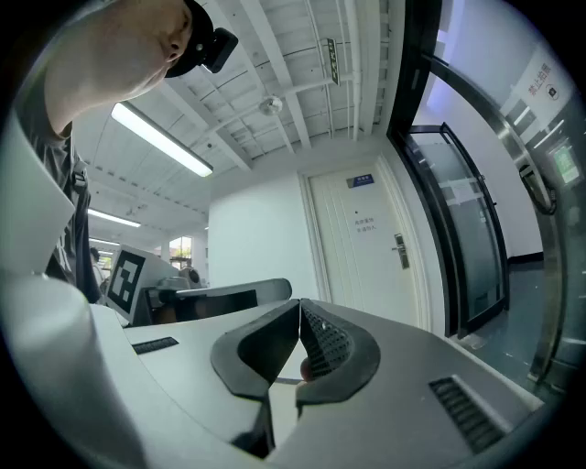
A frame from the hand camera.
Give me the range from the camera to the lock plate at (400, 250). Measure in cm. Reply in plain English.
The image puts the lock plate at (400, 250) at a depth of 109 centimetres.

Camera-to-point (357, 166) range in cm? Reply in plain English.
Point (357, 166) lies at roughly 138 centimetres from the camera.

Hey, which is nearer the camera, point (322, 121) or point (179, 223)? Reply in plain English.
Looking at point (322, 121) and point (179, 223), the camera sits closer to point (322, 121).

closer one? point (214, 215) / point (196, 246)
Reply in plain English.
Of point (214, 215) and point (196, 246), the camera is closer to point (214, 215).

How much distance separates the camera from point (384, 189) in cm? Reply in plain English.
Point (384, 189) lies at roughly 125 centimetres from the camera.

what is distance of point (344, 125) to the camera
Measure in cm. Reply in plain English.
Looking through the camera, point (344, 125) is about 145 centimetres away.

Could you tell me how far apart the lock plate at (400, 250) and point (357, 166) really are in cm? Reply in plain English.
The direct distance between the lock plate at (400, 250) and point (357, 166) works out to 99 centimetres.

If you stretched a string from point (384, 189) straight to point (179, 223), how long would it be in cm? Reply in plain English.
The distance from point (384, 189) to point (179, 223) is 387 centimetres.

